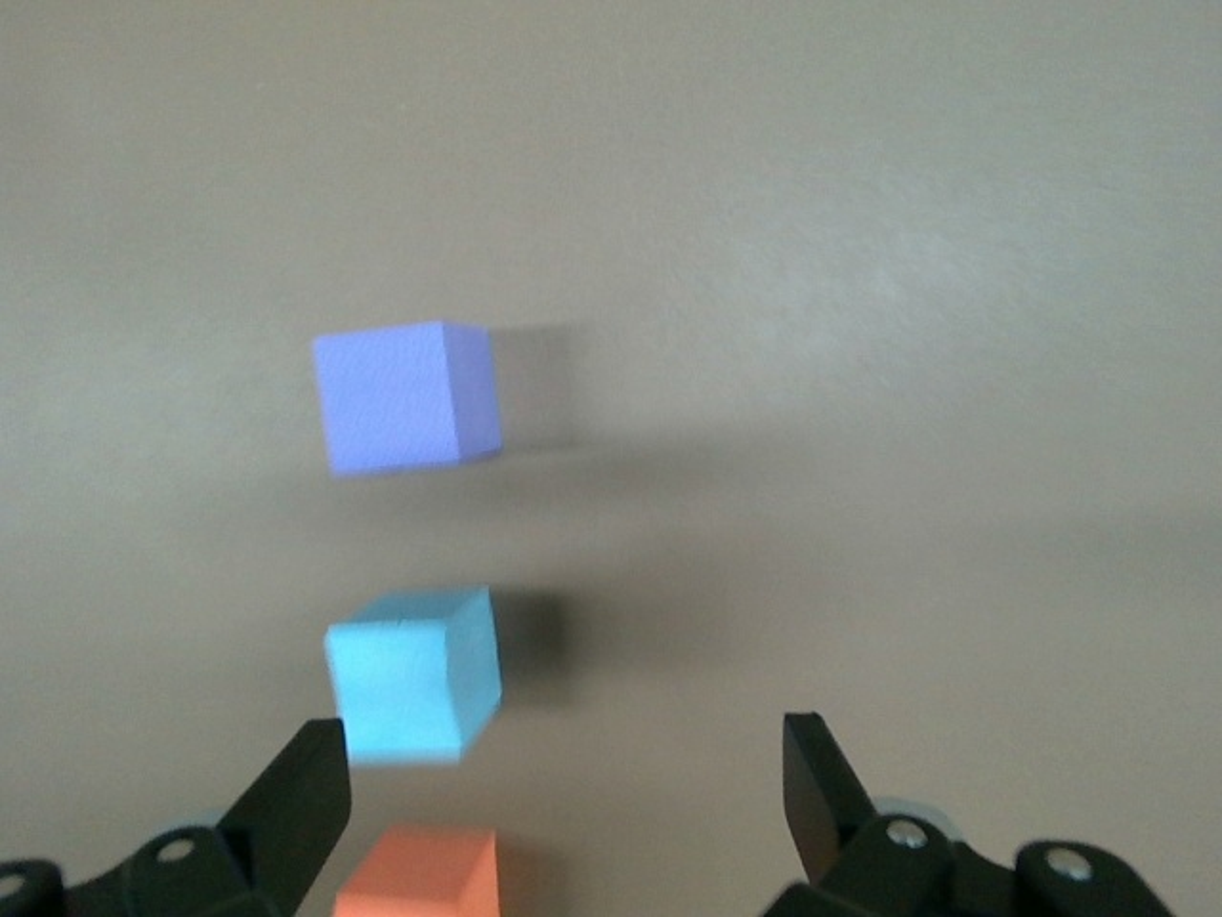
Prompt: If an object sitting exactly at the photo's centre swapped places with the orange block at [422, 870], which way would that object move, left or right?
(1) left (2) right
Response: (1)

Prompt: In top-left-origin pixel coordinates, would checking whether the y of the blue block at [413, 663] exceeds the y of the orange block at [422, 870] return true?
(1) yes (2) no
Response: (2)

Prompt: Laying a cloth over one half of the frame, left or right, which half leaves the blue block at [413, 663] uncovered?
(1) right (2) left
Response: (1)

